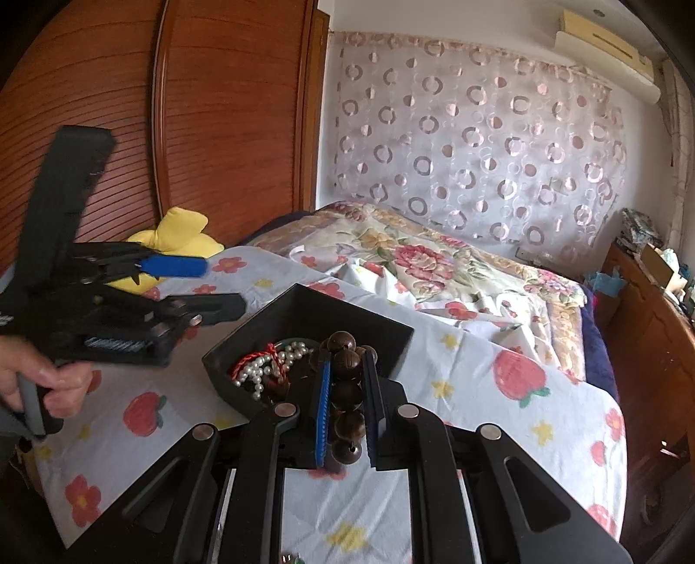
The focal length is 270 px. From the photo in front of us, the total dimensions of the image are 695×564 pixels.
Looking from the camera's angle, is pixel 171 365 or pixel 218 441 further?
pixel 171 365

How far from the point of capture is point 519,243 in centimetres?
165.1

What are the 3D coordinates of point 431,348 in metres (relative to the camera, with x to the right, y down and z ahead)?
(0.095, 0.062, 0.284)

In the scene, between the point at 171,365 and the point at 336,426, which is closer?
the point at 336,426

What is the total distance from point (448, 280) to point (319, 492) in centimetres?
88.6

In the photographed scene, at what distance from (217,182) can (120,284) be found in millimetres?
545

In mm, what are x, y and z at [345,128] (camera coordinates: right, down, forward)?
(-12, -1323, 1867)

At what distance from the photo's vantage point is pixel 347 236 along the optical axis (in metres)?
1.101

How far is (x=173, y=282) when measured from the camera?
0.350 meters

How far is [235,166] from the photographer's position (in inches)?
34.65

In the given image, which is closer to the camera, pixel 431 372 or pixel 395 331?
pixel 395 331

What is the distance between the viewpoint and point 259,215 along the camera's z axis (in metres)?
1.107

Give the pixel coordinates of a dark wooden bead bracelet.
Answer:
(345, 391)

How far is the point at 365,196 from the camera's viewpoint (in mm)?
2102

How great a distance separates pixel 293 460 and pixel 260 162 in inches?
45.18

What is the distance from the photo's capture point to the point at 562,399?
21.6 centimetres

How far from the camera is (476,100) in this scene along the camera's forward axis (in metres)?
1.303

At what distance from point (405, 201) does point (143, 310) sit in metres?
2.072
